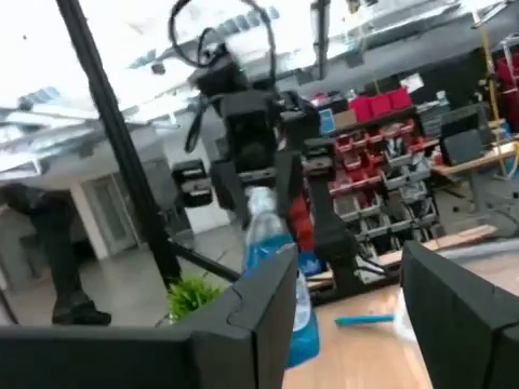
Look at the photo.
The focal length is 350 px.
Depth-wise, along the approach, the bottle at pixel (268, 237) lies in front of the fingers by 197 millimeters.
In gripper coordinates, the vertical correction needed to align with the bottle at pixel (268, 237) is 94 millimeters down.
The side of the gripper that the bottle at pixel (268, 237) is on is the left.
